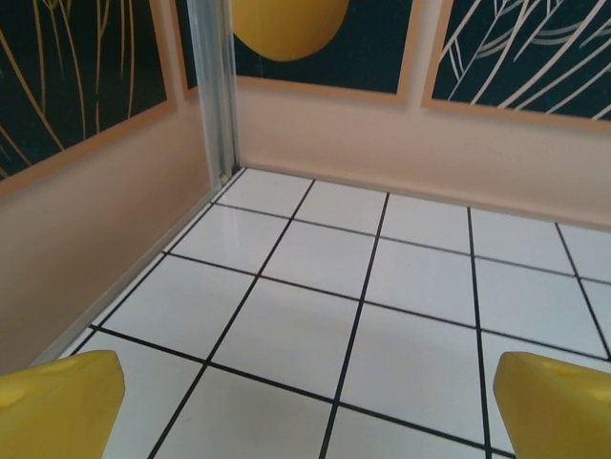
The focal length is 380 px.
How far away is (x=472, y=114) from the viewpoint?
45.0 centimetres

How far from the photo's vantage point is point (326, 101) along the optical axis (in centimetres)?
49.5

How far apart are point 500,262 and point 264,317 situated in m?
0.248

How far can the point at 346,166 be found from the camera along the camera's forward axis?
0.539 m

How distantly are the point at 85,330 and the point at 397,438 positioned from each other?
250 mm

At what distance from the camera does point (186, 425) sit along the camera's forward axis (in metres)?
0.245

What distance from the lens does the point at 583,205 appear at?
0.463 metres

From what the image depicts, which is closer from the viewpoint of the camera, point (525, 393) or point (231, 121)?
point (525, 393)

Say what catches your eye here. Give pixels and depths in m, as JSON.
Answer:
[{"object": "metal corner post", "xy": [216, 91], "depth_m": 0.504}]

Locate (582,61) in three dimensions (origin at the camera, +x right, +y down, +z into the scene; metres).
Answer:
(0.291, -0.177, 0.390)

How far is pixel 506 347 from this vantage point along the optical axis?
0.300 metres

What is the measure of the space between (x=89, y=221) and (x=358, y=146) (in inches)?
13.33

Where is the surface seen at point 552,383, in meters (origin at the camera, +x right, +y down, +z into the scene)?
(0.050, 0.030, 0.075)

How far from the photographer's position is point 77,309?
1.147ft

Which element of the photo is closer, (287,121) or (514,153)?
(514,153)

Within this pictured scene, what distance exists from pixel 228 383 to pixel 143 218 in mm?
236

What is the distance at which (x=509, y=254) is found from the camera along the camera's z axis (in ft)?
1.295

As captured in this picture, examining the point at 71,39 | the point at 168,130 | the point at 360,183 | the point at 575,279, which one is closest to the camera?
the point at 71,39
